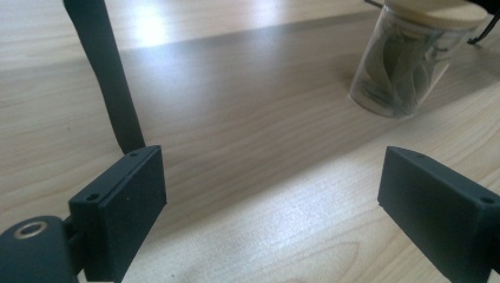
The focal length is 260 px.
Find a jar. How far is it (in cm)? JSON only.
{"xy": [407, 58], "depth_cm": 19.4}
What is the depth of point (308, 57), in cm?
29.5
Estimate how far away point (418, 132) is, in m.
0.215
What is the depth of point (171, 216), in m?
0.148
